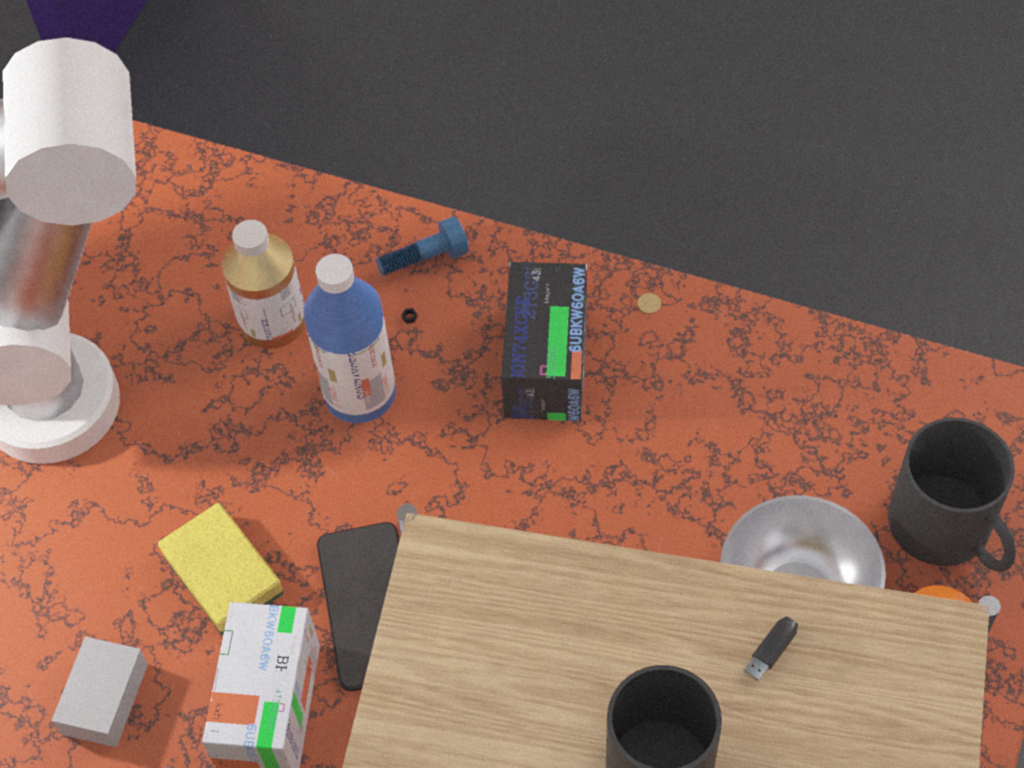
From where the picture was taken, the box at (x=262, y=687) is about 1.40 metres away.
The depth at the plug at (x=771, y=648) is 1.18 metres.
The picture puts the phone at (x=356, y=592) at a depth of 1.52 metres.
